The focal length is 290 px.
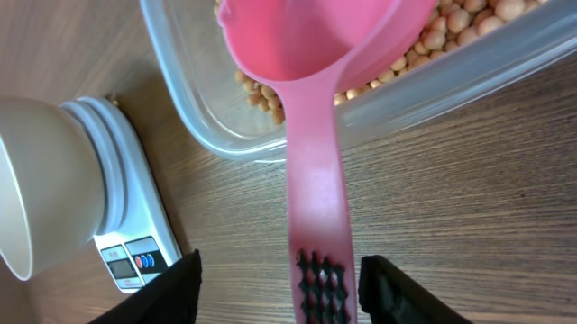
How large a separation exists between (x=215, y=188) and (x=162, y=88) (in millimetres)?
100

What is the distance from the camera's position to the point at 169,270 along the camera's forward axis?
0.259 ft

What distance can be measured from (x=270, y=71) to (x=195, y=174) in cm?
16.8

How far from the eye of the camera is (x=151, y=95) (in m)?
0.264

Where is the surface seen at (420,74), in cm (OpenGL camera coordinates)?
(3.4, 2.2, -7.2)

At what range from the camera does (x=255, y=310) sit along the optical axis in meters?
0.236

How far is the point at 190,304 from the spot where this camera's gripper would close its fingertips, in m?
0.030

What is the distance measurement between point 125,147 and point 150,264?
119 mm

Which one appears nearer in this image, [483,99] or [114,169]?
[483,99]

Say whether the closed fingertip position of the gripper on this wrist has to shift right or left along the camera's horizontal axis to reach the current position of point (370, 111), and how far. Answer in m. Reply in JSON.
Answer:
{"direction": "right", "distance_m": 0.023}

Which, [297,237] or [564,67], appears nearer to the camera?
[297,237]

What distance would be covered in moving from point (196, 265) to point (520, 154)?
13.2cm

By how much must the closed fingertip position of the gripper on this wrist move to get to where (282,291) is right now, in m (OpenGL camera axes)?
(-0.002, -0.061, -0.119)

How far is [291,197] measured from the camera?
0.274 feet

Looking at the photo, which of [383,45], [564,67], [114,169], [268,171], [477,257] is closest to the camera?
[383,45]

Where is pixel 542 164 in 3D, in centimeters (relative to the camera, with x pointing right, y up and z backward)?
(10.2, -0.1, -11.5)

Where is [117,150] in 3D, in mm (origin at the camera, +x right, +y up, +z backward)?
(-155, 10, -269)

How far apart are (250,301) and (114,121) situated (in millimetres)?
205

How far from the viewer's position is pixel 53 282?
0.604m

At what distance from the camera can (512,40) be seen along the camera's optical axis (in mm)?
59

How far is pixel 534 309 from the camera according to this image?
12.6 centimetres

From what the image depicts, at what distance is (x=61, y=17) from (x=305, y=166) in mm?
414

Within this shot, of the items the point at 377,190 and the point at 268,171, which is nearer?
the point at 377,190

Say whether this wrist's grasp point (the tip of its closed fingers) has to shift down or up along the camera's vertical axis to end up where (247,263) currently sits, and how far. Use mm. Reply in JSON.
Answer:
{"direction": "down", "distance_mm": 46}

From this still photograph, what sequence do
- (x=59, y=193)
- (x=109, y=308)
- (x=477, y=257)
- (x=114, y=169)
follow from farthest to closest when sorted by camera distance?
(x=109, y=308), (x=114, y=169), (x=59, y=193), (x=477, y=257)

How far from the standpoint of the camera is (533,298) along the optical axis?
125 millimetres

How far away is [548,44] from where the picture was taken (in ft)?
0.186
